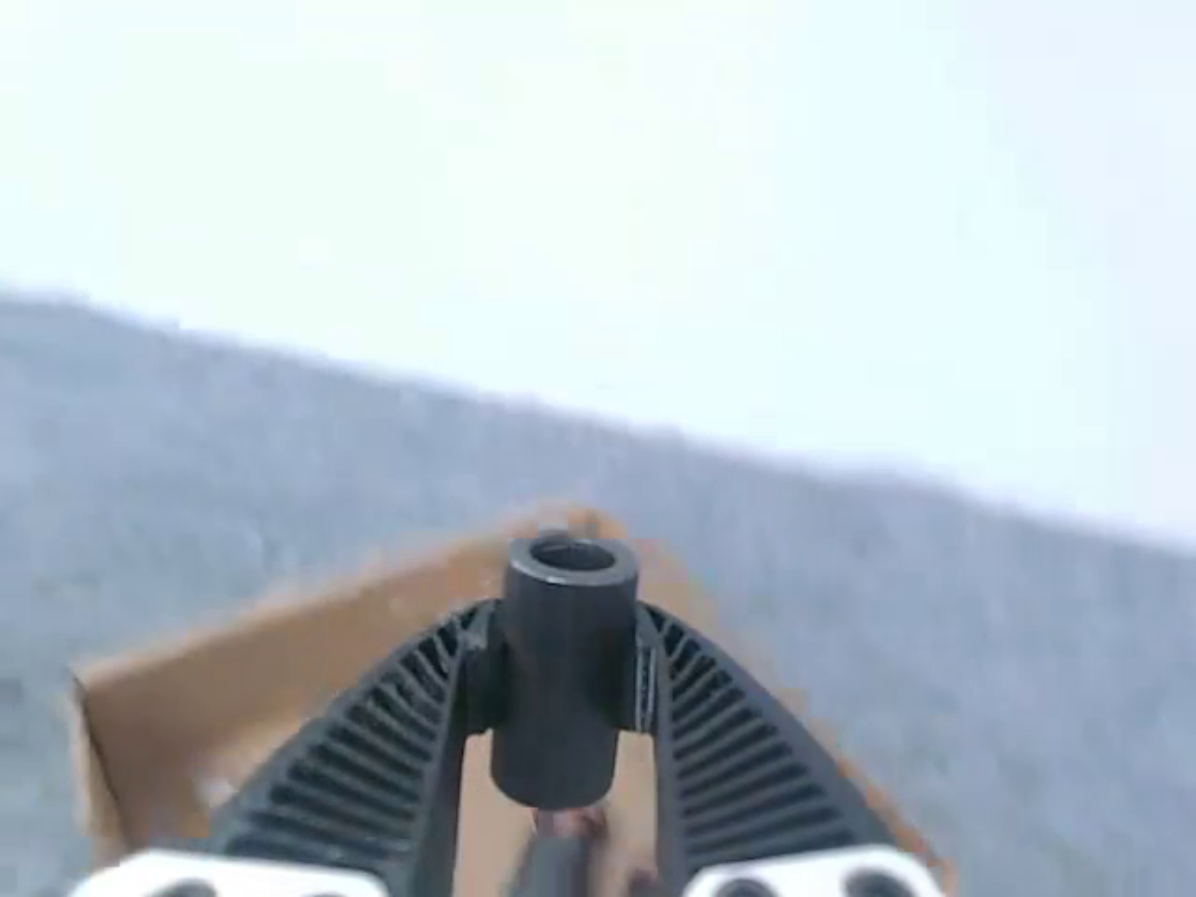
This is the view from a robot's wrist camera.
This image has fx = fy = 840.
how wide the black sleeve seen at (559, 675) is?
Roughly 1.7 cm
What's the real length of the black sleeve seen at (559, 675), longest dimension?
Roughly 3.9 cm
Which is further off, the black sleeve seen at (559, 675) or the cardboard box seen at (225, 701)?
The cardboard box
